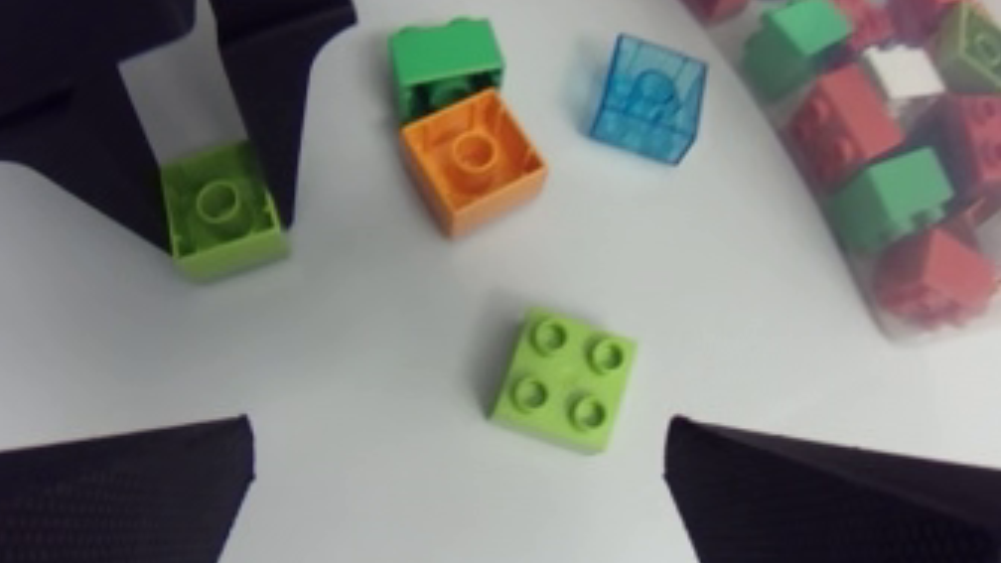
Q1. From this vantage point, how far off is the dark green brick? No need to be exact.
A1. 19 cm.

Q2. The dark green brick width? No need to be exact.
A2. 3 cm.

